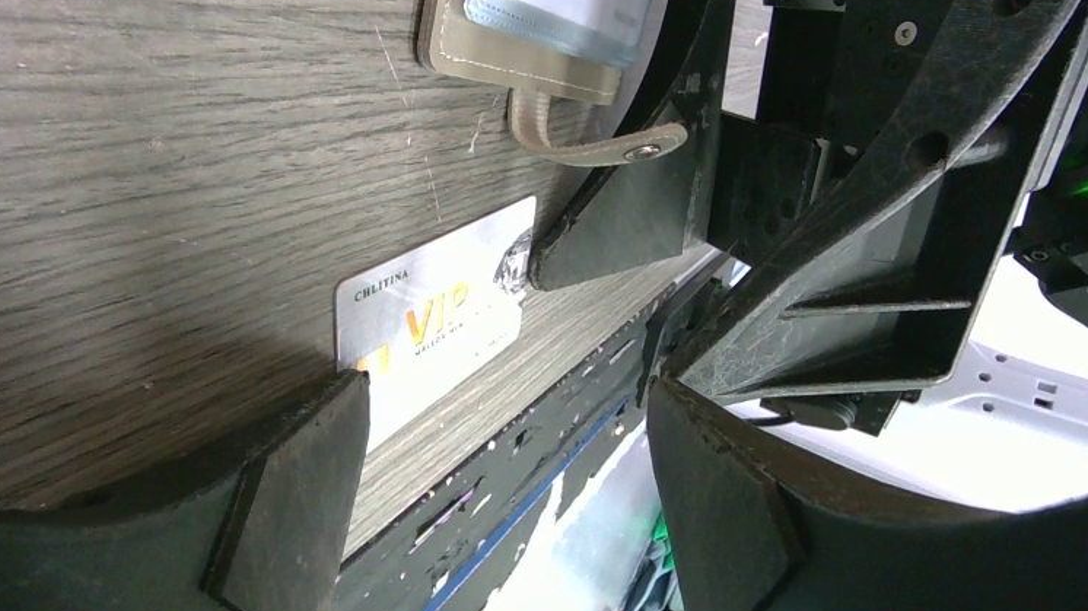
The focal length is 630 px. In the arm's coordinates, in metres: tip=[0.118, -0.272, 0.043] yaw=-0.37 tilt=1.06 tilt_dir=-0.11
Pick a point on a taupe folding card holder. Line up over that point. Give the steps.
Taupe folding card holder: pixel (467, 50)
Going straight down, the gripper lands at: (401, 341)
Gap right in the picture ≈ 0.024 m
Gap up in the picture ≈ 0.067 m
Picture right, in the arm's axes = (cos(yaw), sin(yaw)) = (cos(-0.37), sin(-0.37)) = (0.932, -0.362)
Picture up, in the arm's axes = (-sin(yaw), cos(yaw)) = (0.362, 0.932)
Move = gap right × picture right + gap up × picture up = 0.024 × (0.932, -0.362) + 0.067 × (0.362, 0.932) = (0.047, 0.054) m
New position = tip + move = (0.118, -0.272) + (0.047, 0.054) = (0.165, -0.218) m
Distance to move = √(0.047² + 0.054²) = 0.072 m
Lined up before moving (within 0.02 m)? 0.072 ≥ 0.02, so no
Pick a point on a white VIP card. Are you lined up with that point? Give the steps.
White VIP card: pixel (428, 311)
Going straight down, the gripper lands at: (401, 341)
Gap right in the picture ≈ 0.011 m
Gap up in the picture ≈ 0.002 m
Picture right, in the arm's axes = (cos(yaw), sin(yaw)) = (cos(-0.37), sin(-0.37)) = (0.932, -0.362)
Picture up, in the arm's axes = (-sin(yaw), cos(yaw)) = (0.362, 0.932)
Move = gap right × picture right + gap up × picture up = 0.011 × (0.932, -0.362) + 0.002 × (0.362, 0.932) = (0.011, -0.002) m
New position = tip + move = (0.118, -0.272) + (0.011, -0.002) = (0.129, -0.274) m
Distance to move = √(0.011² + (-0.002)²) = 0.011 m
Lined up (within 0.02 m)? 0.011 < 0.02, so yes
